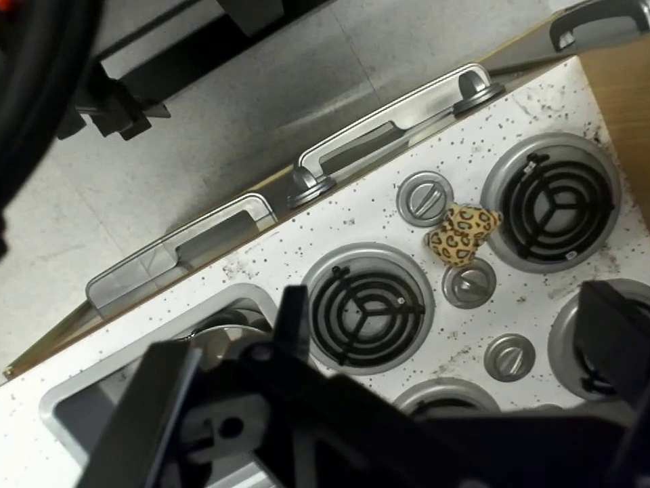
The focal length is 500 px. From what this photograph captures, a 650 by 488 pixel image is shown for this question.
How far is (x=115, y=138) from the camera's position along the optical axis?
994mm

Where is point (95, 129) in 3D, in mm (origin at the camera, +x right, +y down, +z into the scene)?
(-438, -220, 988)

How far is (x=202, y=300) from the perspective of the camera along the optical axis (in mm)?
477

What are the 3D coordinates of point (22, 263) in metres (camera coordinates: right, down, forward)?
(-0.611, 0.041, 1.058)

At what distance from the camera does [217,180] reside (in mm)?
1025

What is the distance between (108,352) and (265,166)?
585 mm

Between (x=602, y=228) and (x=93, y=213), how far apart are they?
936 millimetres

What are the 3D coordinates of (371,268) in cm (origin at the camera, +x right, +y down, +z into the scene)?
(4.4, 2.3, 46.6)

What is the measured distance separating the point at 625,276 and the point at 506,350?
0.135 m

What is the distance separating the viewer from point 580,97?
0.418 metres

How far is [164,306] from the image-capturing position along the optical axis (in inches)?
18.88

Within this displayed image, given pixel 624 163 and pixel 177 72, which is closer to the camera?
pixel 624 163

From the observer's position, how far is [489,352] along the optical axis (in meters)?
0.503

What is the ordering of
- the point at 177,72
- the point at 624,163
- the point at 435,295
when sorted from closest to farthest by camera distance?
the point at 624,163, the point at 435,295, the point at 177,72

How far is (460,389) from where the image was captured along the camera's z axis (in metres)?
0.506

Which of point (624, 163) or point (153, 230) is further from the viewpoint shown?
point (153, 230)

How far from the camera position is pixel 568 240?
43.7 cm

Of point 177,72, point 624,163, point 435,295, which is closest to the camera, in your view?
point 624,163

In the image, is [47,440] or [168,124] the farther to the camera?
[168,124]

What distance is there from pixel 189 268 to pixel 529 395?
40.4 centimetres

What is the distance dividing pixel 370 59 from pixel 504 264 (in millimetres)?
636

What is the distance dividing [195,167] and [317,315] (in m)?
0.636

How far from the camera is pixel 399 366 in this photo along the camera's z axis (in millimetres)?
503
